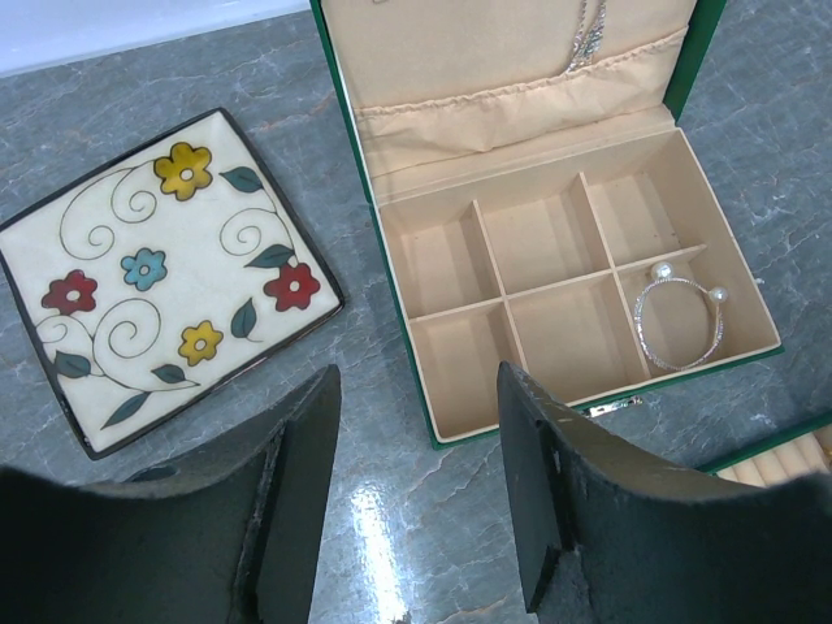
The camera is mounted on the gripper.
**Question:** Which lateral direction decreases the gripper's distance from the green tan-lined jewelry box at column 529, row 185?
**Answer:** right

**Question:** Which way across the photo must the flowered tile be dragged so that it reaches the green tan-lined jewelry box at column 529, row 185? Answer right or left.
**Answer:** right

